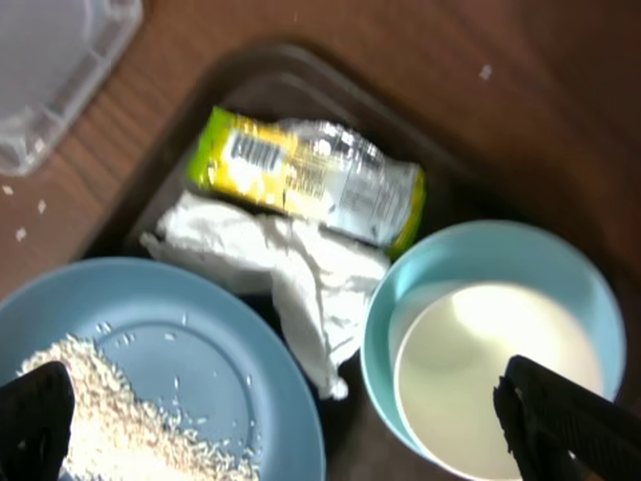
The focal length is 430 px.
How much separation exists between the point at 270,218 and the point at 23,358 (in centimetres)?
16.6

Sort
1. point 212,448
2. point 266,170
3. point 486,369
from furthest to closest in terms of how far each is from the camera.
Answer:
point 212,448
point 266,170
point 486,369

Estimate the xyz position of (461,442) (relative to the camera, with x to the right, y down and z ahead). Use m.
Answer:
(0.058, 0.084, 0.186)

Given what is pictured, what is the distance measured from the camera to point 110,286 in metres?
0.233

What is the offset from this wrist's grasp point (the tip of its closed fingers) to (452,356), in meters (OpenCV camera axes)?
(0.065, 0.014, 0.095)

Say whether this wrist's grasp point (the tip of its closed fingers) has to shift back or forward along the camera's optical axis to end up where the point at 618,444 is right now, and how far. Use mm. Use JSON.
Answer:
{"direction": "back", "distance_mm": 27}

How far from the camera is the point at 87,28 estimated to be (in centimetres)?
25.1

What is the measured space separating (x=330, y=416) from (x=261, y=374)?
5.0 cm

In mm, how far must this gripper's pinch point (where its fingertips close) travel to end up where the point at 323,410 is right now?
180

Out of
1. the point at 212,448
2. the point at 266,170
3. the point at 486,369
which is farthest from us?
the point at 212,448

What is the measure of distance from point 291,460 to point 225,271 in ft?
0.371

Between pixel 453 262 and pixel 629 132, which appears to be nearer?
pixel 453 262

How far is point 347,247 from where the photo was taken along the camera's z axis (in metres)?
0.236

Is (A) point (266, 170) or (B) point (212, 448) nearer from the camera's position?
(A) point (266, 170)

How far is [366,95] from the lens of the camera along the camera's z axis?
0.254m

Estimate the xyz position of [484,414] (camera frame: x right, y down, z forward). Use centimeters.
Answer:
(6.9, 7.4, 19.1)

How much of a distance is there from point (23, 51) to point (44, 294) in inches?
6.08

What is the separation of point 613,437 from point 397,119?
211mm

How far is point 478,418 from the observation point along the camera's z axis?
0.190 metres

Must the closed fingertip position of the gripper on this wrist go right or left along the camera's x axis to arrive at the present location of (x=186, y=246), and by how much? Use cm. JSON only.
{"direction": "left", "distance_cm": 6.3}

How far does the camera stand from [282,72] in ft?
0.833

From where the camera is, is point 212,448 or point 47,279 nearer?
point 47,279

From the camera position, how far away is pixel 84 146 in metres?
0.256

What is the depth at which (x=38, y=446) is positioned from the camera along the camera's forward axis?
3.09 inches

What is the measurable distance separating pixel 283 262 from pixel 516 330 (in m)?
0.113

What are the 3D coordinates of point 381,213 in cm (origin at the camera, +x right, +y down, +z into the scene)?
(3.2, -1.5, 23.8)

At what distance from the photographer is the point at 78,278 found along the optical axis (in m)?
0.219
